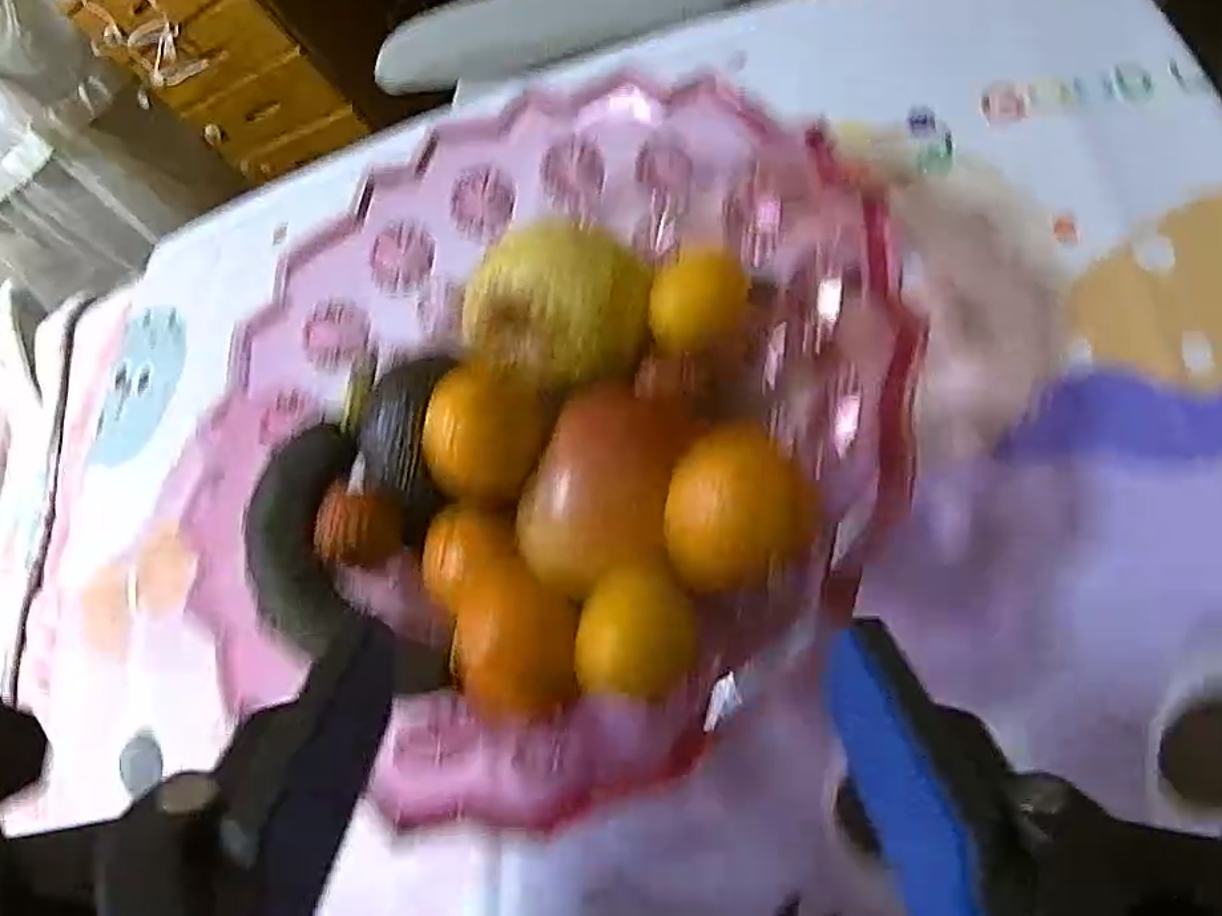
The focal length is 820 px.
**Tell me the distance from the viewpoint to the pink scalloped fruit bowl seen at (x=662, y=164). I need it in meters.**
0.300 meters

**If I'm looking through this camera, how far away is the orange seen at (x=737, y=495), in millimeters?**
198 millimeters

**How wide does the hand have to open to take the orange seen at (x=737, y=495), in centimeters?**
4.1 centimeters

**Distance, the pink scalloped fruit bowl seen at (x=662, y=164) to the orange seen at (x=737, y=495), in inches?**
6.1 inches

